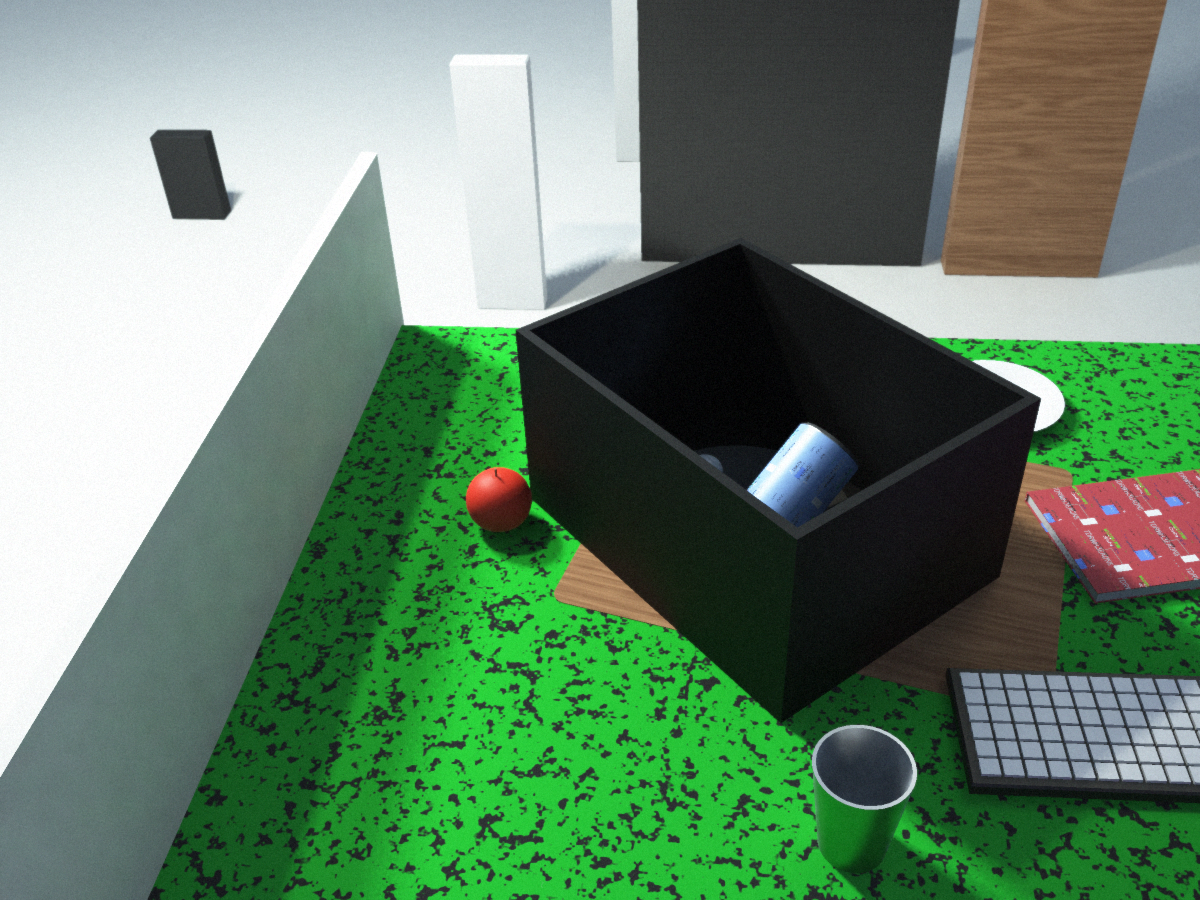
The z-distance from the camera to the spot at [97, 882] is eighty-six centimetres.
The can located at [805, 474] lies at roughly one hundred eighteen centimetres from the camera.
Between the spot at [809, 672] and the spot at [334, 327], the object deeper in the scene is the spot at [334, 327].
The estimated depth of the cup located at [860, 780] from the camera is ninety-six centimetres.
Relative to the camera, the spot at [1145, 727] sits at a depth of one hundred two centimetres.
